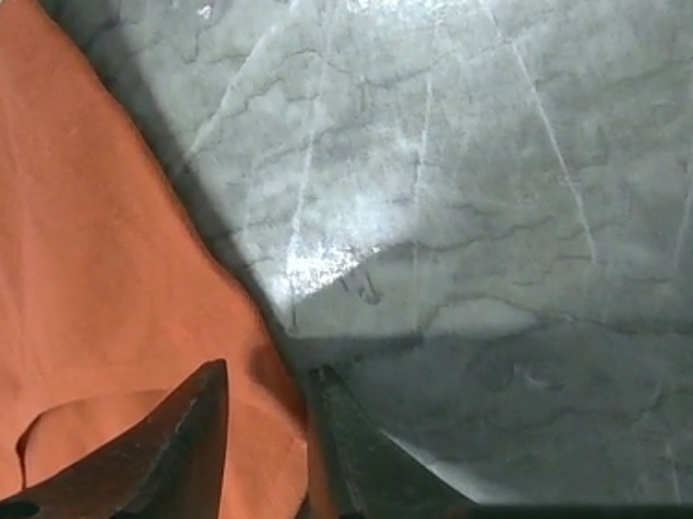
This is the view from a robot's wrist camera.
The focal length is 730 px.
Query: What's the camera's distance to the surface at (117, 394) in cm? Reply in plain English.
Result: Looks like 18 cm.
Query: If you measured straight from the surface at (344, 242) to the surface at (43, 416) with a ruler, what would you get in cm? Reply in plain English.
Result: Close to 12 cm.
Query: From where the camera sits, does the surface at (669, 211) lie nearer than the surface at (43, 416)? Yes or no?
Result: Yes
